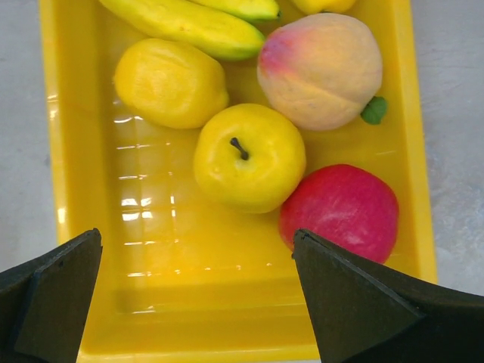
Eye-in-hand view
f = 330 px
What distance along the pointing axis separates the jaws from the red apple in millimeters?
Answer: about 40 mm
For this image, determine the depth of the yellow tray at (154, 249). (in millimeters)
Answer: about 281 mm
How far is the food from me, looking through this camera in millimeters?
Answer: about 212 mm
